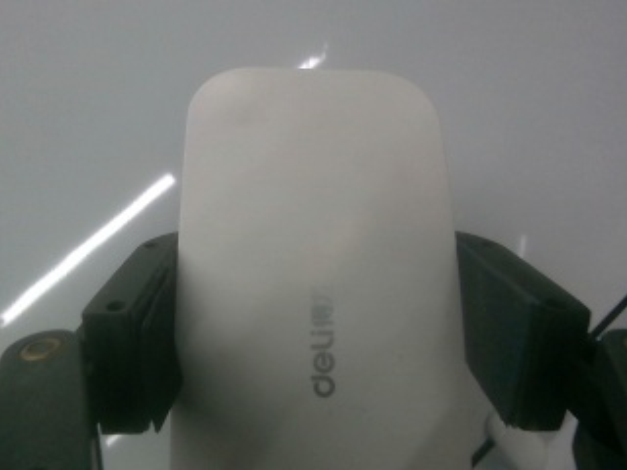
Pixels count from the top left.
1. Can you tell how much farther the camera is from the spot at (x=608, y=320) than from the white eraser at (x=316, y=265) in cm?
7.3cm
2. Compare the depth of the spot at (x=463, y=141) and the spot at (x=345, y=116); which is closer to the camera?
the spot at (x=345, y=116)
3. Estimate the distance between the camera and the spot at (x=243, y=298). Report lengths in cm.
8.8cm
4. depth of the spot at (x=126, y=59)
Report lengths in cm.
14.1cm
